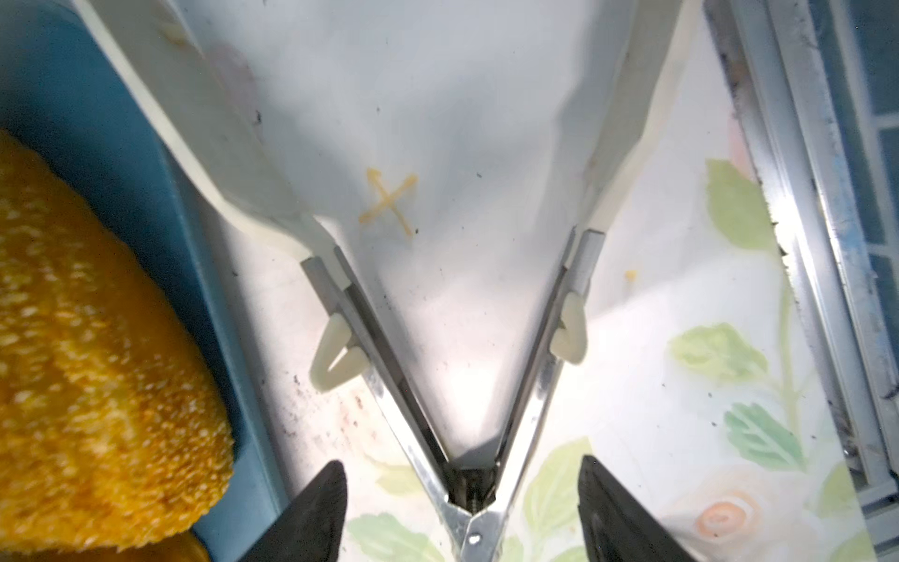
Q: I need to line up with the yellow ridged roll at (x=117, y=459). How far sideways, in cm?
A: 10.0 cm to the left
